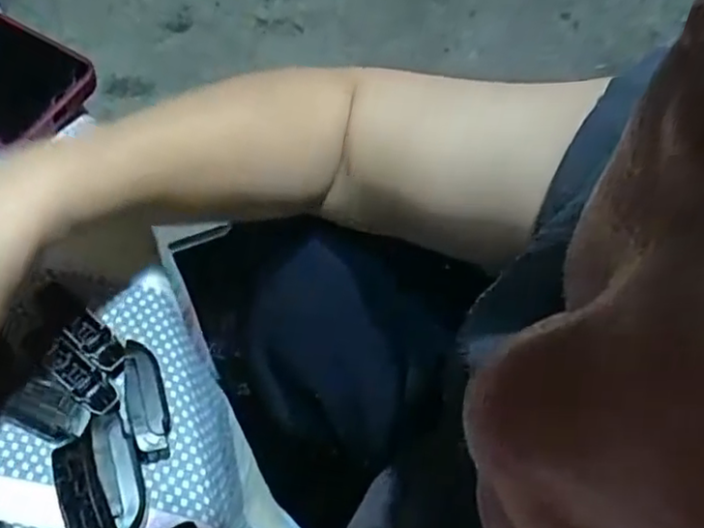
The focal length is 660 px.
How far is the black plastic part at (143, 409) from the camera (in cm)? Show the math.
Edges: (133, 340), (156, 461)
Real size: about 5.7 cm
Size in pixels = sqrt((156 - 133)^2 + (461 - 340)^2) = 123 px
Distance from the camera = focal length * real size / size in pixels = 660 * 5.7 / 123 = 30.6 cm
